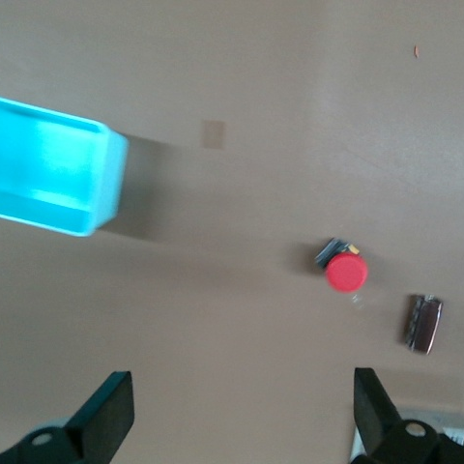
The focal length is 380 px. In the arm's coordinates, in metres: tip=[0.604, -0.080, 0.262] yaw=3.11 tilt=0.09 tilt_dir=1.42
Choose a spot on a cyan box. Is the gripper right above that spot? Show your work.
Cyan box: at (34, 169)
Going straight down, the gripper lands at: (262, 247)
Error right in the picture ≈ -0.254 m
Error up in the picture ≈ 0.094 m
Picture right, in the arm's axes = (cos(yaw), sin(yaw)) = (cos(3.11), sin(3.11)) = (-1.000, 0.032)
Picture up, in the arm's axes = (-sin(yaw), cos(yaw)) = (-0.032, -1.000)
Move = error right * picture right + error up * picture up = -0.254 * (-1.000, 0.032) + 0.094 * (-0.032, -1.000) = (0.251, -0.102) m
Target = tip + move = (0.604, -0.080) + (0.251, -0.102) = (0.855, -0.182) m
Distance to move = sqrt(0.251^2 + (-0.102)^2) = 0.271 m
Lined up (within 0.02 m)? 0.271 >= 0.02, so no
